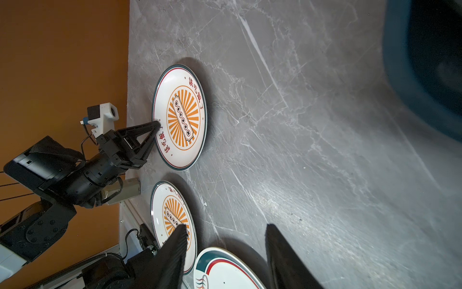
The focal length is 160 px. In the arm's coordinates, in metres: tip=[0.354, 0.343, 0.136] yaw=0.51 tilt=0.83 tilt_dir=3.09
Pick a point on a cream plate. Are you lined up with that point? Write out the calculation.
Cream plate: at (178, 103)
Going straight down, the gripper lands at: (295, 182)
Offset right in the image: about -0.213 m
Offset up in the image: about 0.100 m
Image right, in the arm's axes = (cos(yaw), sin(yaw)) = (cos(0.51), sin(0.51)) = (0.873, 0.488)
Image up, in the arm's axes = (-sin(yaw), cos(yaw)) = (-0.488, 0.873)
Move = offset right * image right + offset up * image up = -0.213 * (0.873, 0.488) + 0.100 * (-0.488, 0.873) = (-0.235, -0.017) m
New position = tip + move = (0.354, 0.343) + (-0.235, -0.017) = (0.119, 0.326) m
Distance to move = sqrt((-0.235)^2 + (-0.017)^2) = 0.236 m
Lined up (within 0.02 m)? 0.236 >= 0.02, so no
